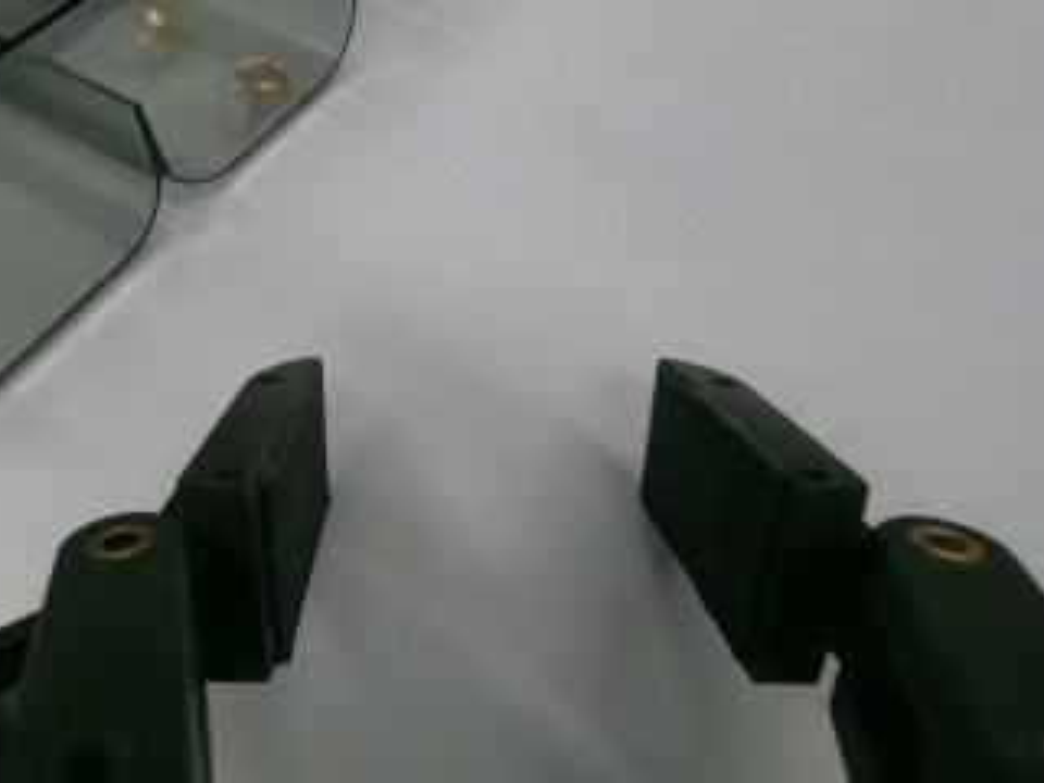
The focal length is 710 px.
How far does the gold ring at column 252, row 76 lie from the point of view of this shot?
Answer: Approx. 14.4 centimeters
